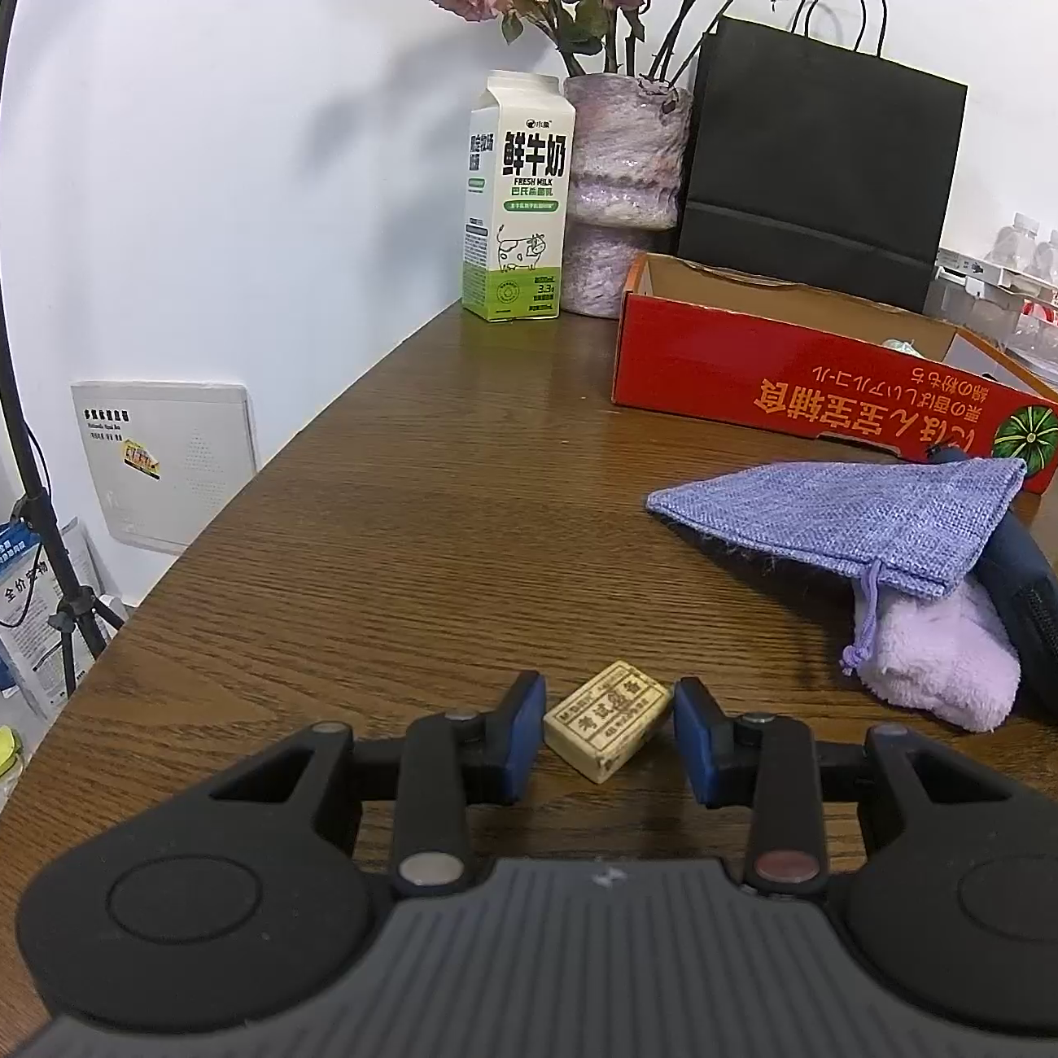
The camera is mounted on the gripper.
The camera is separated from the milk carton seen at column 517, row 196 by 0.451 m.
Of the red cardboard box seen at column 818, row 383 and the pale purple fluffy cloth seen at column 940, row 652, the camera is farther from the red cardboard box.
In camera coordinates, the wooden bench seen at column 419, row 538 has a depth of 0.235 m.
The small cream eraser block seen at column 606, row 721 measures 0.023 m across.
In the real world, the longest dimension of the small cream eraser block seen at column 606, row 721 is about 0.032 m.
